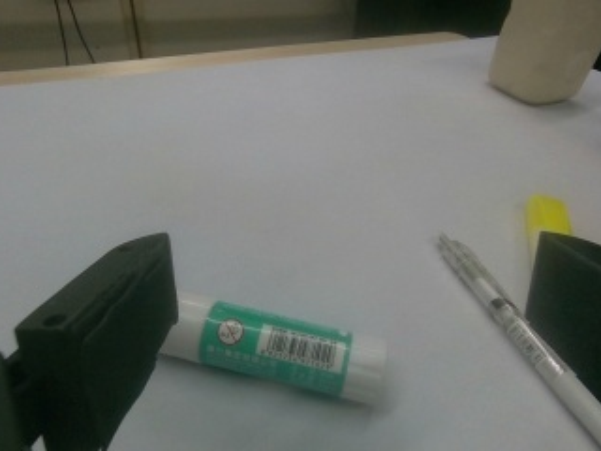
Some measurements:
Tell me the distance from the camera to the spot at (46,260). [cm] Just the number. 21.1
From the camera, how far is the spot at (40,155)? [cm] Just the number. 28.2
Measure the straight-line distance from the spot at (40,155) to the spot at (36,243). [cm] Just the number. 9.3
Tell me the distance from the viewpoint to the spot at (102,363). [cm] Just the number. 6.5
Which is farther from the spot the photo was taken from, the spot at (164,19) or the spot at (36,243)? spot at (164,19)
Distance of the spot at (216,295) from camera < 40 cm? Yep.
